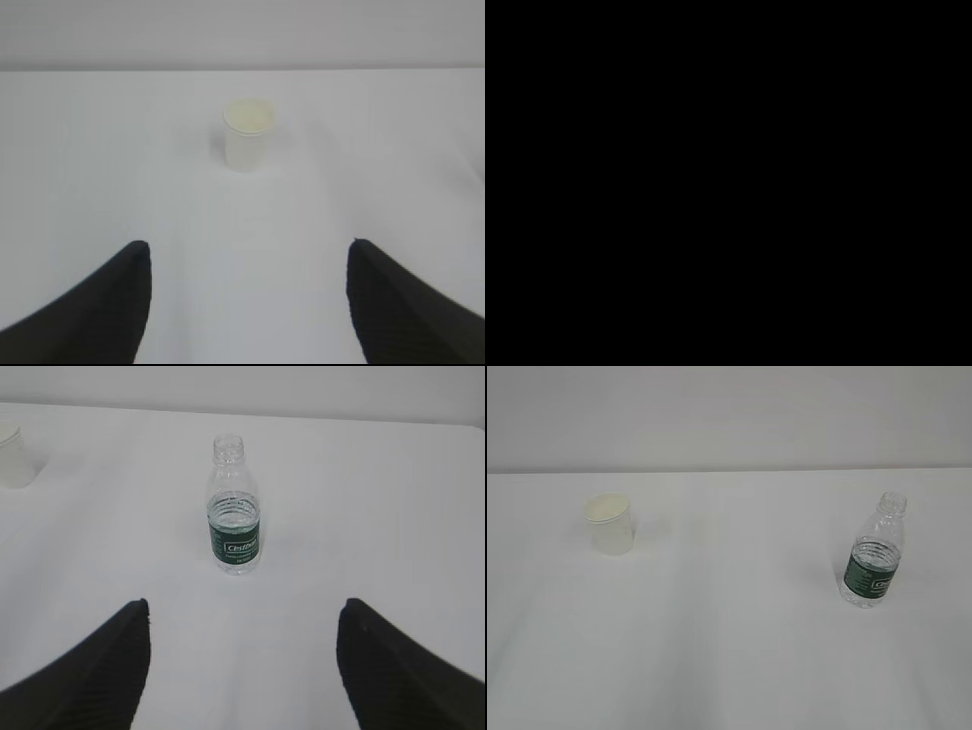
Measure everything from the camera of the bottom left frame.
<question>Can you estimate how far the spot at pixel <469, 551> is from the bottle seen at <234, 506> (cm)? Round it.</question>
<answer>About 31 centimetres.</answer>
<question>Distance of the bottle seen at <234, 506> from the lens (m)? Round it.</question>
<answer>About 0.39 metres.</answer>
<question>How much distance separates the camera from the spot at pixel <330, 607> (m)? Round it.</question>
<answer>About 0.42 metres.</answer>
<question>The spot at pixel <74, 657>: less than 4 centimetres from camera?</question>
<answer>No.</answer>
